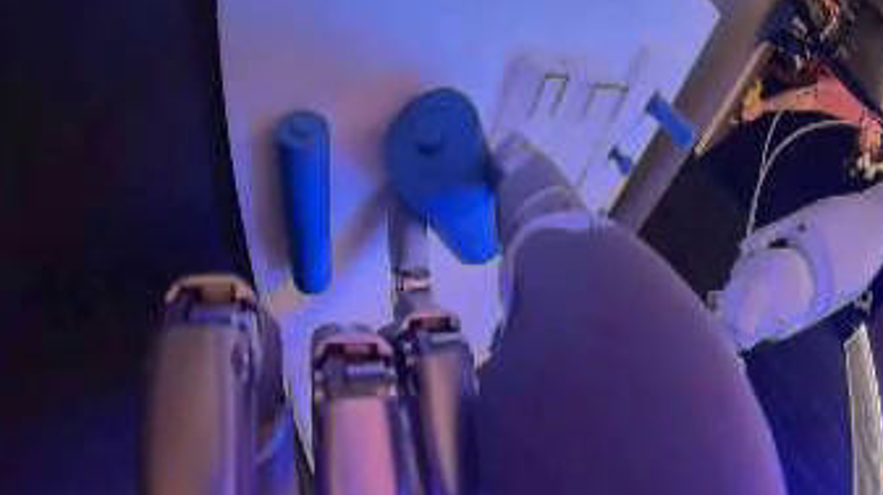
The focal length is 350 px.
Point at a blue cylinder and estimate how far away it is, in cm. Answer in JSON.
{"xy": [305, 134], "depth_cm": 8.1}
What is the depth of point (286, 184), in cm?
8.5
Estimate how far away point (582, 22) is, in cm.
14.7
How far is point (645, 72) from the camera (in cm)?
22.9
